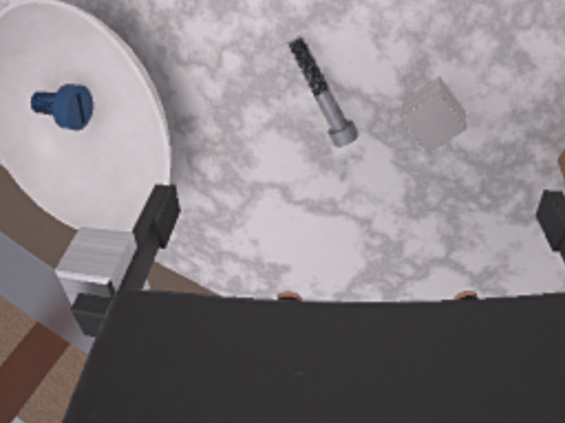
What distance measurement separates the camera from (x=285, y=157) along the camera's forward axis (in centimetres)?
28.8

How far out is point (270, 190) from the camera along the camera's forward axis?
1.005ft

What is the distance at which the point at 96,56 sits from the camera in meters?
0.283

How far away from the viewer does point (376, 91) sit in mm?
246

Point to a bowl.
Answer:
(51, 157)

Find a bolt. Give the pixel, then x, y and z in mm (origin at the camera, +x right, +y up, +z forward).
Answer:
[325,95], at (22, 60, 243)

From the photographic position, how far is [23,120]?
0.321 metres

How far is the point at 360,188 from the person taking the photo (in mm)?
285

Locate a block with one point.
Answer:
[433, 115]
